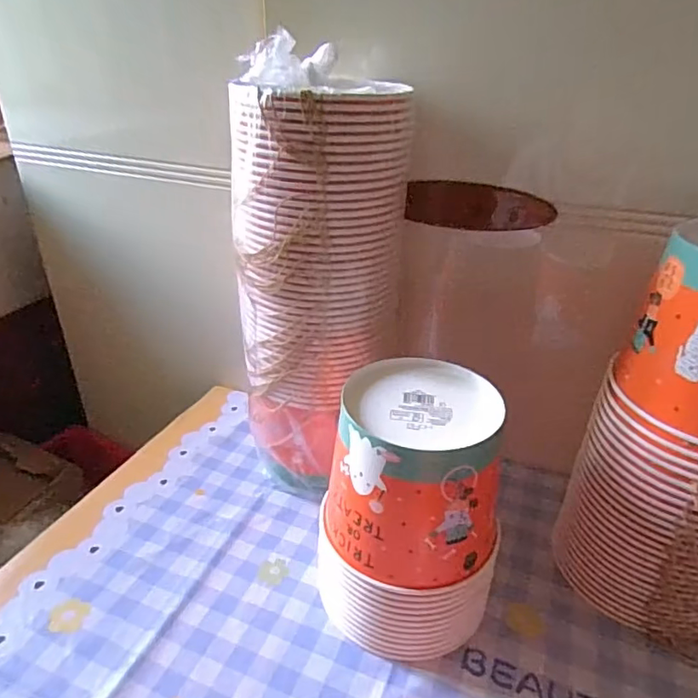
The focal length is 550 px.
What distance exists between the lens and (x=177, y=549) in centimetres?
58.4

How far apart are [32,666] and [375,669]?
29.6 centimetres

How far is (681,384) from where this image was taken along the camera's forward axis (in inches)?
16.31

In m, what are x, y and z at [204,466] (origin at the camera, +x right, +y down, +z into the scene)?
(-0.186, 0.151, 0.703)

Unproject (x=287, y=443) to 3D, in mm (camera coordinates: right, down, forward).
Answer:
(-73, 112, 642)

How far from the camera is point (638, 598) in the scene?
0.50 metres

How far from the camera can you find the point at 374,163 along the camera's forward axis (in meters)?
0.50

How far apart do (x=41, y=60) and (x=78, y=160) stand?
0.17 meters

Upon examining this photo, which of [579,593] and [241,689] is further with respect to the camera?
[579,593]

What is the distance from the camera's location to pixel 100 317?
1135mm

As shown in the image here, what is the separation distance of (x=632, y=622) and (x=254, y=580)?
0.36 m

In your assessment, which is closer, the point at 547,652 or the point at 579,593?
the point at 547,652

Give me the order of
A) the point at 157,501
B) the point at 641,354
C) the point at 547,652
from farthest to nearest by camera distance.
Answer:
the point at 157,501 > the point at 547,652 > the point at 641,354

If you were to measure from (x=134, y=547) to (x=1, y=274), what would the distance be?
816 millimetres

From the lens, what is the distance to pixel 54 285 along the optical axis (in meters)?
1.03

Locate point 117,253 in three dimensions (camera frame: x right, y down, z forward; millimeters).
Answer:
(-484, -200, 1141)

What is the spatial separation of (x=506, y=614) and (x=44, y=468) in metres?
0.94

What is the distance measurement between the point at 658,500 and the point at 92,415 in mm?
1058

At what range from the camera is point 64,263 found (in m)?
1.04

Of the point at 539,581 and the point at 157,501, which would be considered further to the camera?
the point at 157,501

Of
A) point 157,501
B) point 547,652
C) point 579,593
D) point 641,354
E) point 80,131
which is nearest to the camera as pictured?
point 641,354

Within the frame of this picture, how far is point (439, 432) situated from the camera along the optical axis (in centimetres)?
42.4

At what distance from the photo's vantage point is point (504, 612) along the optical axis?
1.719 ft
